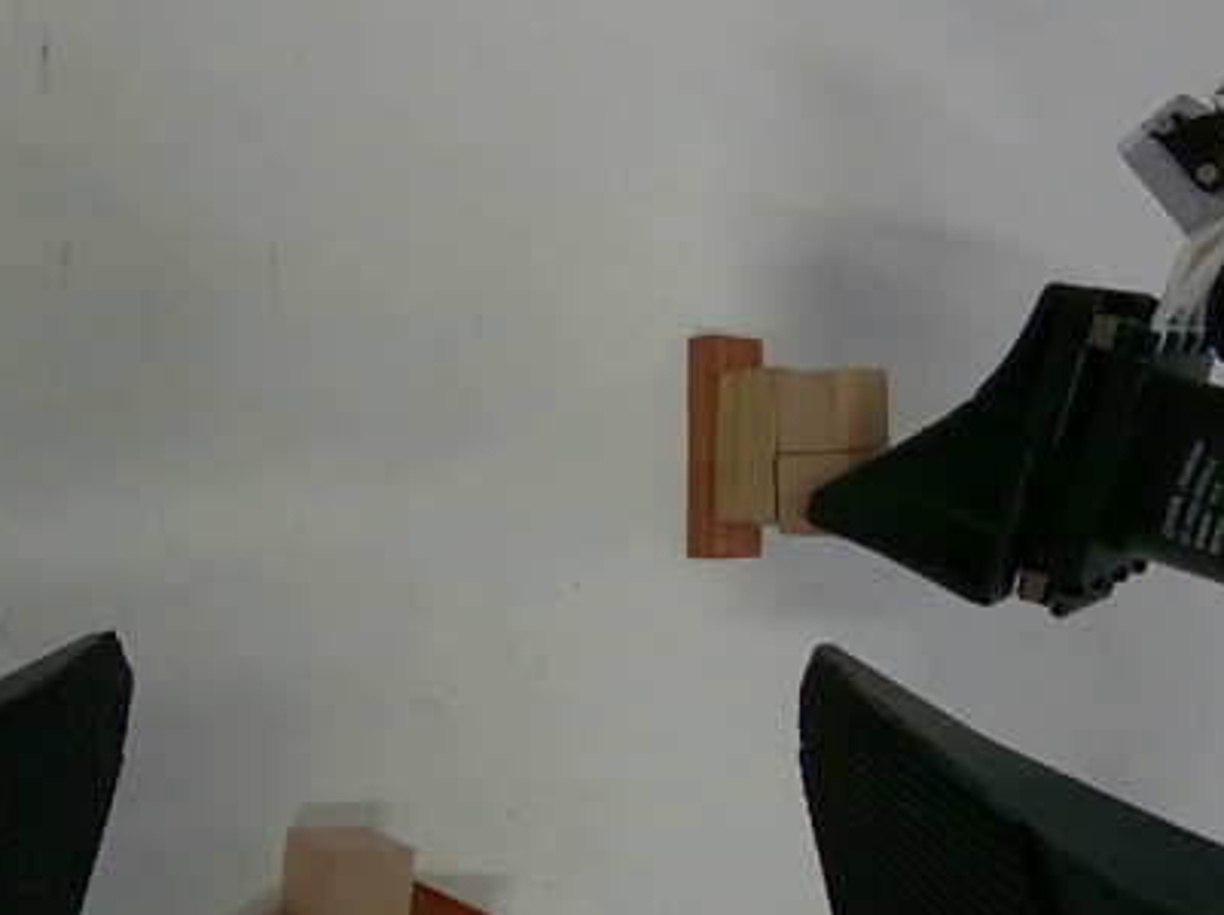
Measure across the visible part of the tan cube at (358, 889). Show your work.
True size ≈ 3.9 cm
Endpoints: (286, 885), (411, 893)
Size in pixels = √((411 − 286)² + (893 − 885)²) = 125 px
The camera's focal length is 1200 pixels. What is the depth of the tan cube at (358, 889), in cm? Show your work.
Distance from the camera = focal length × true size ÷ size in pixels = 1200 × 3.9 ÷ 125 = 37.4 cm
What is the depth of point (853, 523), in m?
0.42
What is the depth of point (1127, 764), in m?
0.72
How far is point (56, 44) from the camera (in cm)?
33.4
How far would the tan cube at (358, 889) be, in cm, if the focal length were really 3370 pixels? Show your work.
Distance from the camera = focal length × true size ÷ size in pixels = 3370 × 3.9 ÷ 125 = 105.1 cm
